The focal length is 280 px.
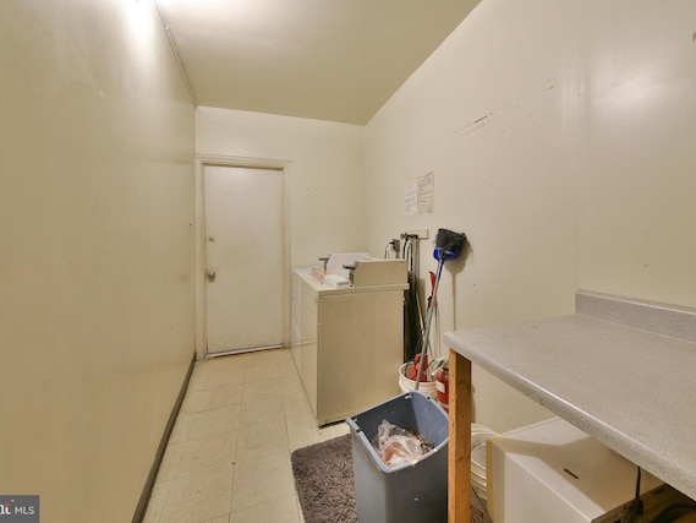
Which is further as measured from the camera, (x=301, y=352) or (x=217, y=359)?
(x=217, y=359)

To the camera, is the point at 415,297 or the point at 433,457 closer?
the point at 433,457

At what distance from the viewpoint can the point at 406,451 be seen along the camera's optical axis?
3.61 ft

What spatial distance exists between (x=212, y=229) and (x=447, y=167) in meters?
2.19

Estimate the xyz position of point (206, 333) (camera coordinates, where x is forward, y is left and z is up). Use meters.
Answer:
(2.70, 1.38, -0.70)

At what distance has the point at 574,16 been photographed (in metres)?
1.02

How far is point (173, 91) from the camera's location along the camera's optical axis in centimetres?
185

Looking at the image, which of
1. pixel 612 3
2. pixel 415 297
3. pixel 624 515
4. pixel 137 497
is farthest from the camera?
pixel 415 297

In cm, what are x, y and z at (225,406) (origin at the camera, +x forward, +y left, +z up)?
(195, 86, -101)

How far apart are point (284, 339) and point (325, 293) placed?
1.49 metres

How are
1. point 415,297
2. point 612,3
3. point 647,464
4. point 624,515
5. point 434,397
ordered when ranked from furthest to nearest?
1. point 415,297
2. point 434,397
3. point 612,3
4. point 624,515
5. point 647,464

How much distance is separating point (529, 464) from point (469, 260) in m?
1.04

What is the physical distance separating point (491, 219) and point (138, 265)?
5.43 feet

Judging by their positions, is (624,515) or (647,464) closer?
(647,464)

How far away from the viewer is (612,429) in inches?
15.7

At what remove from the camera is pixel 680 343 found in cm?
70

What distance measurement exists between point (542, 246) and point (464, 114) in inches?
34.7

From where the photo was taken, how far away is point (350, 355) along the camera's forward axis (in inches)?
70.2

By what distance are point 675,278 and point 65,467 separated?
1.69 meters

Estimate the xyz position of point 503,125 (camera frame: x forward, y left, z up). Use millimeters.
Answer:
(1320, -734, 642)

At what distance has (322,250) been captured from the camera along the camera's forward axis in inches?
116

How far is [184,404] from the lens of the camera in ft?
6.41

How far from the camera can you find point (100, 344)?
87 centimetres
